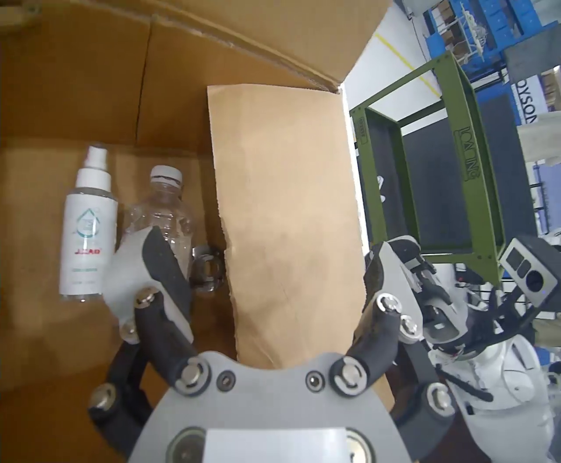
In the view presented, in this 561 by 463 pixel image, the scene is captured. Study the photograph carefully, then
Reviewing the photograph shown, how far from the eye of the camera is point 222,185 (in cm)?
16.6

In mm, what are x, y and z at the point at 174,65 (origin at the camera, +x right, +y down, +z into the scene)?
(-74, -126, 149)

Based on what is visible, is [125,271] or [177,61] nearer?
[125,271]

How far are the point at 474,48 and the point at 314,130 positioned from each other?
500.7 cm

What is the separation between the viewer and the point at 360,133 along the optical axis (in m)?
0.86

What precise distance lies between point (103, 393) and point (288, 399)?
5.9 centimetres

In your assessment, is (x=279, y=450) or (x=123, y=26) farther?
(x=123, y=26)

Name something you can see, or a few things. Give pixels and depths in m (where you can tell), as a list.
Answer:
- green metal cart (464, 144): 0.588 m
- white spray bottle (86, 228): 0.164 m
- clear plastic bottle (163, 211)

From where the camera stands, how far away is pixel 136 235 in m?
0.10

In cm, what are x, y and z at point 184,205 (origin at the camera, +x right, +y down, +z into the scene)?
(-10.2, -3.2, 23.9)

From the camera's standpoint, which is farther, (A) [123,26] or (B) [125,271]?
(A) [123,26]

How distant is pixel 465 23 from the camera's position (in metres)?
2.82

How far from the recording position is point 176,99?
7.31 inches

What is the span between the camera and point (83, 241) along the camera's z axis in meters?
0.16

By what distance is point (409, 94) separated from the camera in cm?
257.3

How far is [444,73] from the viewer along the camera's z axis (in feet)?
2.00

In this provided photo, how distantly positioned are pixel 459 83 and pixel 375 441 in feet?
3.00

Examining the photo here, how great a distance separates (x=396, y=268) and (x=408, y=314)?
2.4 centimetres
